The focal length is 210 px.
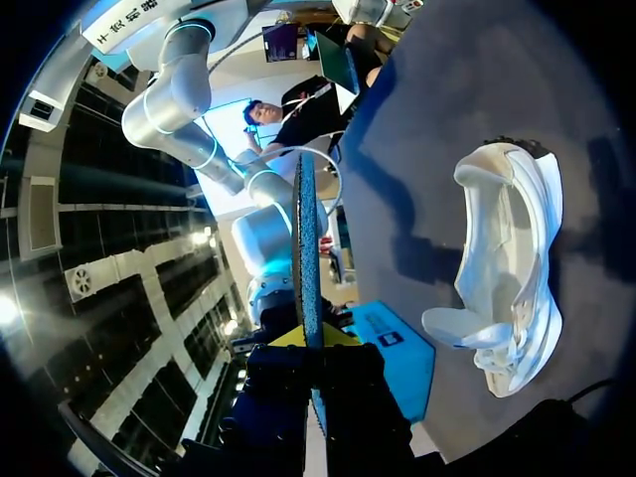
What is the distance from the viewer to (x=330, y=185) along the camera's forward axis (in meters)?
2.188

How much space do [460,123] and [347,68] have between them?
3.060 feet

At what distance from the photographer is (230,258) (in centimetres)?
234.8

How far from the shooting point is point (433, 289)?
0.376 m

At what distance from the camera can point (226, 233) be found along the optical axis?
226.4cm

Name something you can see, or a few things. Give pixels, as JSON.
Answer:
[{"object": "shoe", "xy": [507, 288]}, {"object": "insole", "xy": [306, 249]}]

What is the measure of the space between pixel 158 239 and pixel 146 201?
0.965 metres

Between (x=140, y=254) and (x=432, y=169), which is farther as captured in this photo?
(x=140, y=254)

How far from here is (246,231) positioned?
1.094 feet

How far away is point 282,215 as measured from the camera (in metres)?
0.357

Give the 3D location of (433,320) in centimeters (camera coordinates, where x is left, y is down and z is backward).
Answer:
(-9.5, 6.2, -14.2)

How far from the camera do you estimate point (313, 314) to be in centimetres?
8.5

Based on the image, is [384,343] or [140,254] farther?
[140,254]

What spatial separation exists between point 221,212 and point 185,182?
439.2 cm

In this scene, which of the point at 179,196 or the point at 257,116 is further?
the point at 179,196

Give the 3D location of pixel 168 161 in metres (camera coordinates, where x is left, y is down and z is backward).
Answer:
(4.064, -2.248, -4.404)

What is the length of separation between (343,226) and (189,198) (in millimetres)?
5263

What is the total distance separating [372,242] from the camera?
0.714 meters
